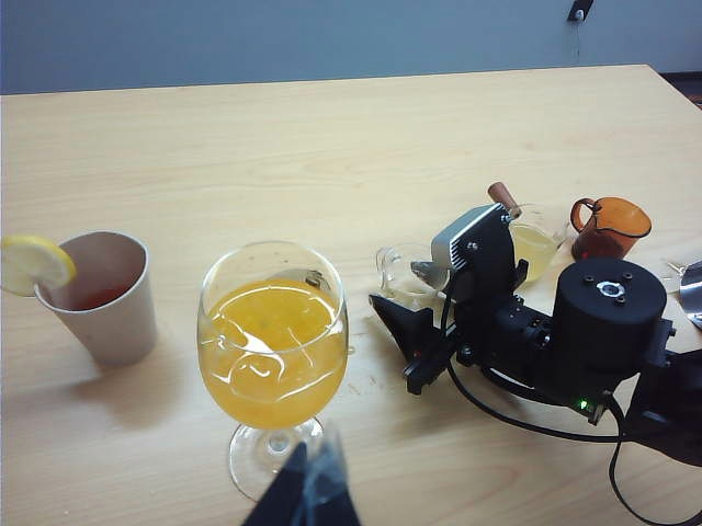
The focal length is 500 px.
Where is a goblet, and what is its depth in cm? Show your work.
Position in the image: (274, 328)
Opposite edges: (200, 370), (344, 370)
Size in the image = 344 - 200 = 144 px
Actual size ≈ 7.1 cm
Distance from the camera = focal length · actual size / size in the image = 500 · 7.1 / 144 = 24.7 cm
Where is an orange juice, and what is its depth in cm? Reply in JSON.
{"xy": [274, 352], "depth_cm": 22.9}
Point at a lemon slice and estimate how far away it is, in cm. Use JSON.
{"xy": [33, 265], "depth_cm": 33.8}
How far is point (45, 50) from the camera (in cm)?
153.8
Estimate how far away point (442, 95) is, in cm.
73.9
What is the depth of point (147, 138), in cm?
59.9
